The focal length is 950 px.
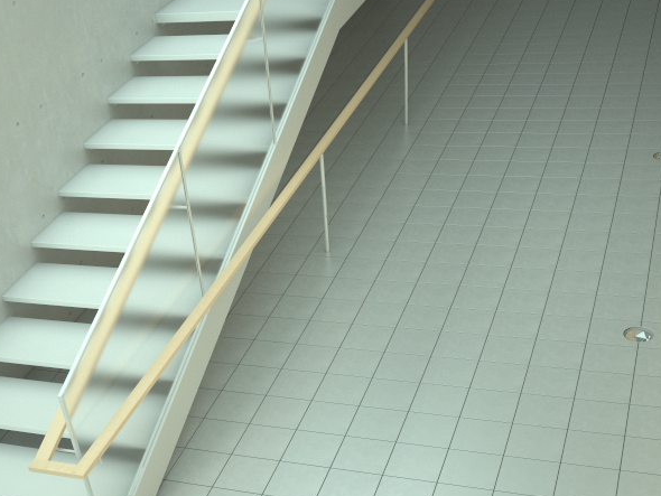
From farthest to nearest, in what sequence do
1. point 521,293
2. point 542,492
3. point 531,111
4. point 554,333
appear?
point 531,111 → point 521,293 → point 554,333 → point 542,492

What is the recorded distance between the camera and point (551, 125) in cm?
1002

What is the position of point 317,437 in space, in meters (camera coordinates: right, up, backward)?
(-0.07, -1.15, -5.92)

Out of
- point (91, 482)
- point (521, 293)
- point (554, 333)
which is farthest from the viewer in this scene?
point (521, 293)

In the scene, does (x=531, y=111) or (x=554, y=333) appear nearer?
(x=554, y=333)

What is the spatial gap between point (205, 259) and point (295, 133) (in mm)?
1733

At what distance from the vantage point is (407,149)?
9.87 meters

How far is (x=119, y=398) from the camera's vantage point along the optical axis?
5.04m

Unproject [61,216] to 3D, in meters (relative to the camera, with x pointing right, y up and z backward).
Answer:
(-1.99, 0.24, -7.23)

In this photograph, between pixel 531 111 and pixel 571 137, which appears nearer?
pixel 571 137

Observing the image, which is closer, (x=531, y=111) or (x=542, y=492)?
(x=542, y=492)

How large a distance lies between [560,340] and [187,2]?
4397 mm

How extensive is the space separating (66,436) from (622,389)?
11.4ft

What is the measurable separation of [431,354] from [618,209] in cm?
251

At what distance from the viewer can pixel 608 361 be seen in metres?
6.44

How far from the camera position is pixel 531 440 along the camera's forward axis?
5.75 meters

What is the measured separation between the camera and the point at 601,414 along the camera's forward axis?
593 cm

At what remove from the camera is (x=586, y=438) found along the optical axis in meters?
5.73

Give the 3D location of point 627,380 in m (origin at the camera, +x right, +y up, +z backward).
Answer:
(1.88, -0.84, -6.23)

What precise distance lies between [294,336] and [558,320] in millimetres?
1840

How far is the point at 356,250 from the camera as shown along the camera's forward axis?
320 inches

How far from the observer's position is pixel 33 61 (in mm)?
6951

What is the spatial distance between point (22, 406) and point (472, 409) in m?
2.85
